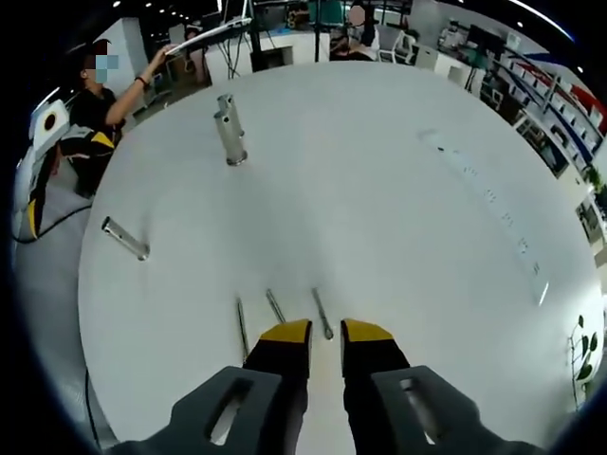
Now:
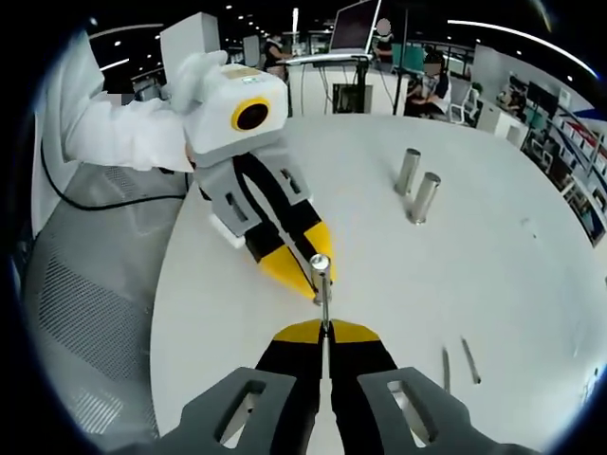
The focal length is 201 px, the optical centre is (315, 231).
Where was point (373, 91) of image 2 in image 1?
[293, 51]
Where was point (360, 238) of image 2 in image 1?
[172, 197]
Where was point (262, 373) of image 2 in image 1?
on the gripper
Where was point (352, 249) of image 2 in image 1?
[163, 209]
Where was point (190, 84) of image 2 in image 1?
out of view
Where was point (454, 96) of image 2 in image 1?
[383, 42]
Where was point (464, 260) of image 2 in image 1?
[281, 189]
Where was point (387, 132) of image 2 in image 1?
[253, 85]
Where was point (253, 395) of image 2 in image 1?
on the gripper
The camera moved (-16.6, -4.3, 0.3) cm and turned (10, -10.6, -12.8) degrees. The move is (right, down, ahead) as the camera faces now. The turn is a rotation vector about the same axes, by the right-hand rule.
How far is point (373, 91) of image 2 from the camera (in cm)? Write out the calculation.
Match in image 1: (293, 51)
Lens distortion: too large to triangulate
Estimated depth ~ 160.3 cm
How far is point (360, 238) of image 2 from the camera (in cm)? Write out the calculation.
Match in image 1: (172, 197)
Lens distortion: too large to triangulate
Estimated depth ~ 21.4 cm
